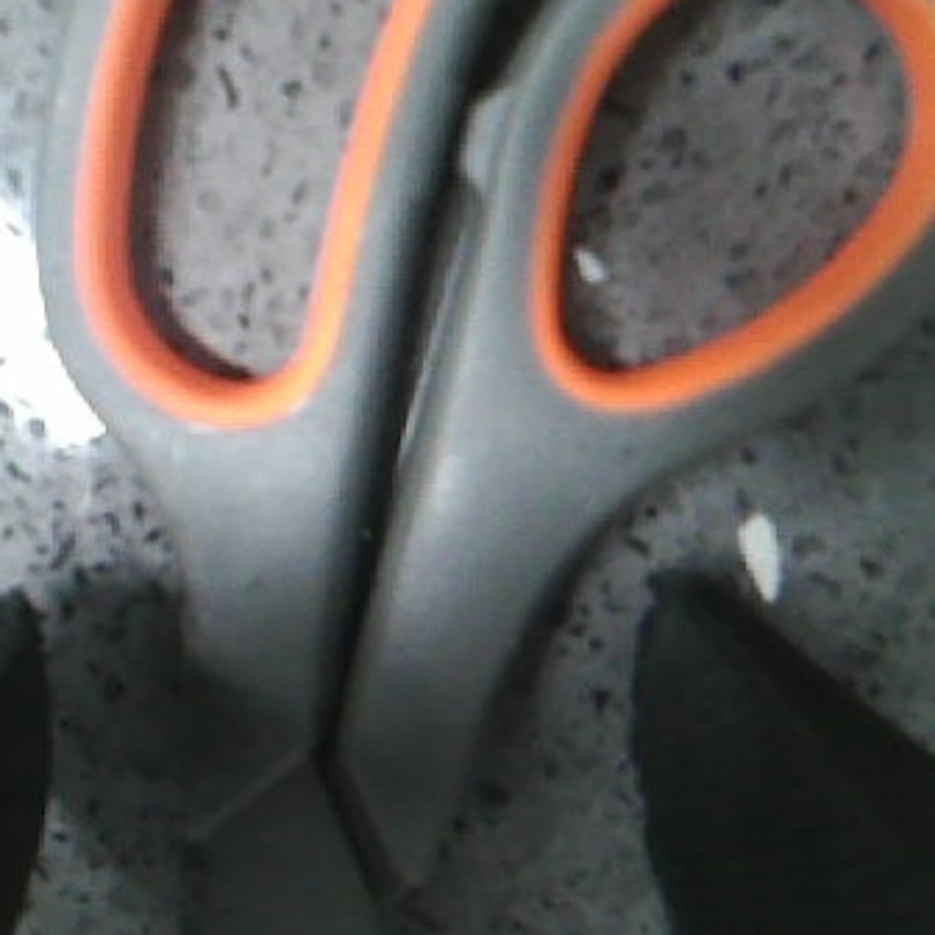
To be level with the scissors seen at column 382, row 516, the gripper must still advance 9 mm.
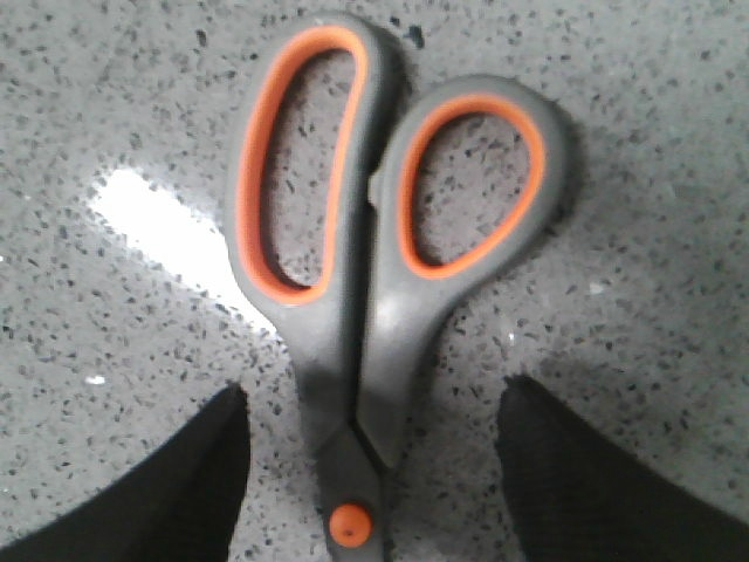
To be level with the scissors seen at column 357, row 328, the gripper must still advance 26 mm.
